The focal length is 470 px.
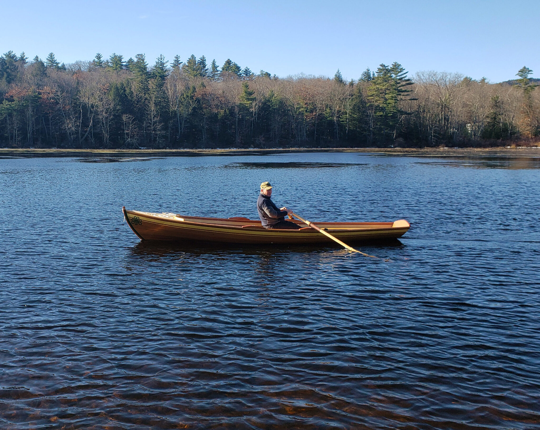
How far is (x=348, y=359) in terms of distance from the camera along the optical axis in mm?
7676

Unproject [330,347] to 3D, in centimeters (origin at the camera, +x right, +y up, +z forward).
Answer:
(105, -230, 812)

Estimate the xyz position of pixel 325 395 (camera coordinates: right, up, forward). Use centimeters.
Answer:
(79, -257, 667)

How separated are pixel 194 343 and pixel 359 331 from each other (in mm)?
3069

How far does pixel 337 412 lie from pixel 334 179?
113 ft

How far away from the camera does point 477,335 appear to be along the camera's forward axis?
28.3 feet

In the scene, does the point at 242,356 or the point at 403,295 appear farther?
the point at 403,295

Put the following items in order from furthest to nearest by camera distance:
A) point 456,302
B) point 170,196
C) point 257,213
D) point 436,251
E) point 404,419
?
point 170,196, point 257,213, point 436,251, point 456,302, point 404,419

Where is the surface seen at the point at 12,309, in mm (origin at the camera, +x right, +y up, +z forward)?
(-5328, -1960, 9711)

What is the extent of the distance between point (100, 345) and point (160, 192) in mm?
23450

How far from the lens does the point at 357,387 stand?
6.88 m

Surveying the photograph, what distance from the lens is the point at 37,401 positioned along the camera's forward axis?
256 inches

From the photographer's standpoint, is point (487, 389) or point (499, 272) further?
point (499, 272)

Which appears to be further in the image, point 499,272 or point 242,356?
point 499,272

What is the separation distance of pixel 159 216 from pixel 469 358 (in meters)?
10.5

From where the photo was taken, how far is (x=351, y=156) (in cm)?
7862

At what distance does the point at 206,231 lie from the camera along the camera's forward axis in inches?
593

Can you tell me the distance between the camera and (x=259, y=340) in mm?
8414

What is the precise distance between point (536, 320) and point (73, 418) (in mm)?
8436

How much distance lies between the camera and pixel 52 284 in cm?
1144

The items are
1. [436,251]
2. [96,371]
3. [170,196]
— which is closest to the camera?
[96,371]

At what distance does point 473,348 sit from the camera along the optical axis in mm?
8102

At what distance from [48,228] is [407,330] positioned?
14.5 metres
